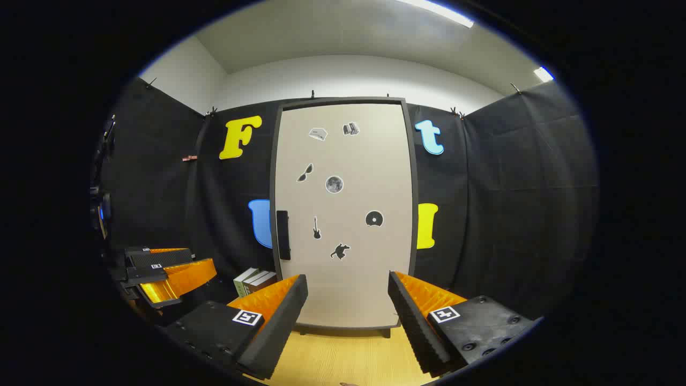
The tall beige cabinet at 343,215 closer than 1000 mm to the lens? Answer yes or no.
Yes.
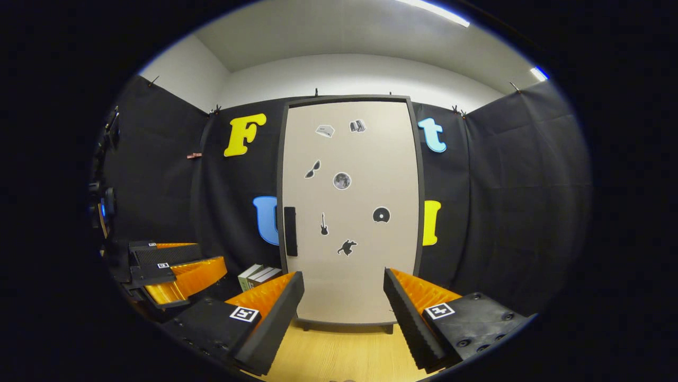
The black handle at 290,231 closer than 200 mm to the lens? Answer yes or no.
No.
